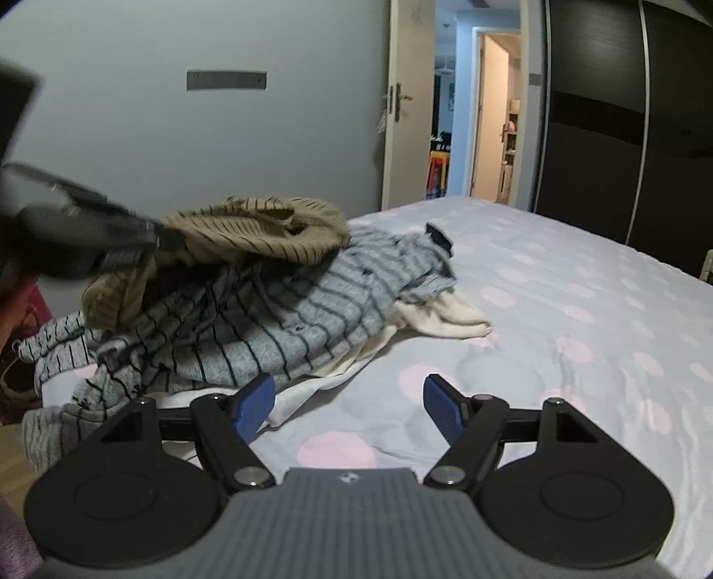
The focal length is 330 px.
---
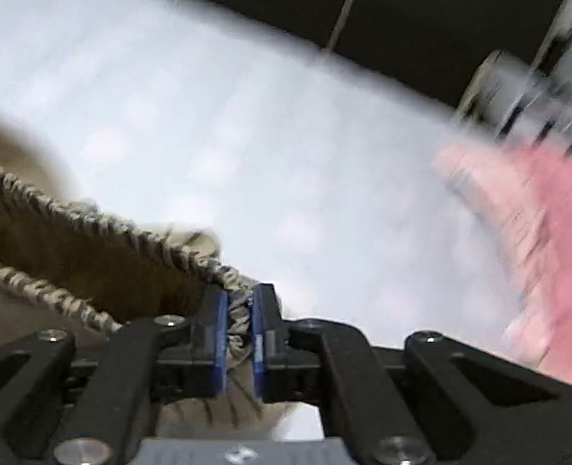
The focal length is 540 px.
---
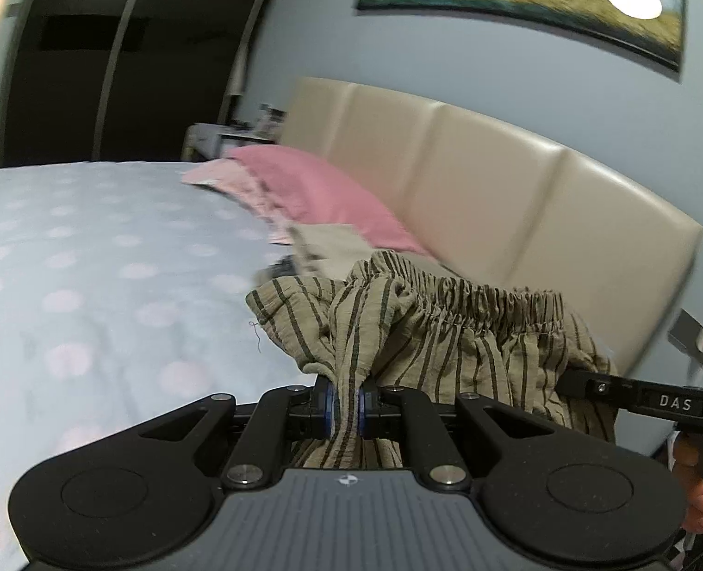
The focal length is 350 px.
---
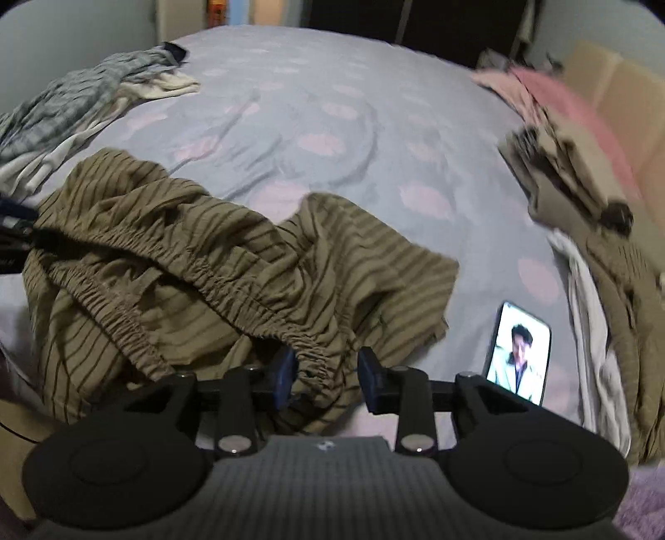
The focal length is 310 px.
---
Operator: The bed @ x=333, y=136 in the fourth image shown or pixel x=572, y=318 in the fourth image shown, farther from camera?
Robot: the bed @ x=333, y=136 in the fourth image shown
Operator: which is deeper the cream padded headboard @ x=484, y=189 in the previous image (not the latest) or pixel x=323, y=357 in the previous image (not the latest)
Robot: the cream padded headboard @ x=484, y=189 in the previous image (not the latest)
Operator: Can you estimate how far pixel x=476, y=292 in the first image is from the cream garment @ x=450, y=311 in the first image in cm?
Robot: 14.4 cm
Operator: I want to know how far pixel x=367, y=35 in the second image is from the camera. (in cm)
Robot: 200.0 cm
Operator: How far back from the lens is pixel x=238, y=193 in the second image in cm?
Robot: 81.3 cm
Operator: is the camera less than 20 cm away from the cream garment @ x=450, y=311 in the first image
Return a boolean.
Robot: false
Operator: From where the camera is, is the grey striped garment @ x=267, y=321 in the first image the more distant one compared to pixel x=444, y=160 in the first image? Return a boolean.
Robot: false
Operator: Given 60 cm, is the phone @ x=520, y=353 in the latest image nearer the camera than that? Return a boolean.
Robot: true
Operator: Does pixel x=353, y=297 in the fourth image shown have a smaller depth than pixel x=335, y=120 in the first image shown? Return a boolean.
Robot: true
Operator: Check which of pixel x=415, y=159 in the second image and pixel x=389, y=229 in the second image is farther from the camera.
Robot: pixel x=415, y=159 in the second image
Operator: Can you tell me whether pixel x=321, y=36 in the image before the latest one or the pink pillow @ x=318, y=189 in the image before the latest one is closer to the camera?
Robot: the pink pillow @ x=318, y=189 in the image before the latest one
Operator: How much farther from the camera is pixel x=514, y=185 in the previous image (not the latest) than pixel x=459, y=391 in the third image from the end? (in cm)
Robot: 81.5 cm
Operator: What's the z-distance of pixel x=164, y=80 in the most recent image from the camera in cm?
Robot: 47.4 cm
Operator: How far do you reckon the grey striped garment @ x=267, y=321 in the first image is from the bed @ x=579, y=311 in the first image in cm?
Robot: 55.2 cm
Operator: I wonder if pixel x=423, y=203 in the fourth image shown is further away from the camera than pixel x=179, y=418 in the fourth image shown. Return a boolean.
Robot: true
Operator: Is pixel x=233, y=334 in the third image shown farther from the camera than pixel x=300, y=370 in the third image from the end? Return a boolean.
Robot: true
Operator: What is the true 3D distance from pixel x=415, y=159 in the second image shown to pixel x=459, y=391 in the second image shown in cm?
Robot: 112.0 cm
